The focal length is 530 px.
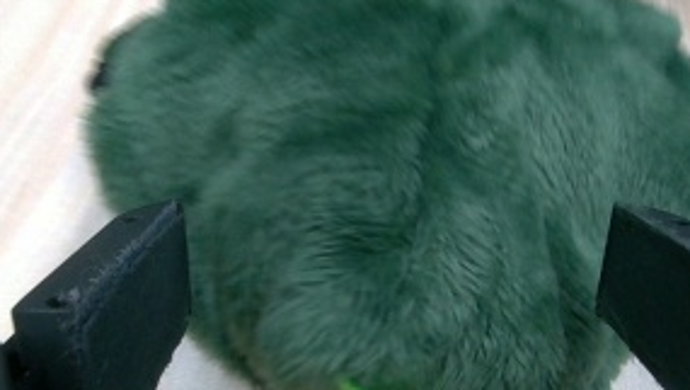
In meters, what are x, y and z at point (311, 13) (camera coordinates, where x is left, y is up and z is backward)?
(0.008, 0.042, -0.123)

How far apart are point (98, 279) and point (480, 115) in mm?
77

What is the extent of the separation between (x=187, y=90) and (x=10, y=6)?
14.0cm

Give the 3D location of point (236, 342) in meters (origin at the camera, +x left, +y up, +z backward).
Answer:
(0.019, -0.026, -0.094)

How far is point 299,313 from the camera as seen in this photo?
0.312 feet

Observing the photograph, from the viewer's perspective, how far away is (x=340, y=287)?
0.096m

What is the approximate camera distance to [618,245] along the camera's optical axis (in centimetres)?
8.6

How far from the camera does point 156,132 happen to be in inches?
4.73

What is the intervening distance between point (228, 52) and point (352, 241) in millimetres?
59

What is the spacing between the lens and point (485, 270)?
0.322 ft

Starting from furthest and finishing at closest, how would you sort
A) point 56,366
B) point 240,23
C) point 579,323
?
point 240,23 > point 579,323 > point 56,366

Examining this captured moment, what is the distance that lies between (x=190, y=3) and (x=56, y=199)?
0.284ft

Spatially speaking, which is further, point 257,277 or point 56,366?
point 257,277

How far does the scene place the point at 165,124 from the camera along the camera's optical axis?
0.125 metres

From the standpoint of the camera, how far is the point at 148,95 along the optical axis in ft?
0.414

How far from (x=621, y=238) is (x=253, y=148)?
0.072 m

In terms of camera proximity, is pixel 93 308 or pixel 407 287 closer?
pixel 93 308

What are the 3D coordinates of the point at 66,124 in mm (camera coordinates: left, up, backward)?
(97, 25, -184)

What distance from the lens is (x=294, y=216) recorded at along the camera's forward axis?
0.331 ft

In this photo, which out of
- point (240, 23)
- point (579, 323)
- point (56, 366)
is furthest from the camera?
point (240, 23)

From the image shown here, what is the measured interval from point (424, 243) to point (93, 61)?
0.160 meters

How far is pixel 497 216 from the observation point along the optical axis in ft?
0.335

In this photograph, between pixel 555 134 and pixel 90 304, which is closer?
pixel 90 304
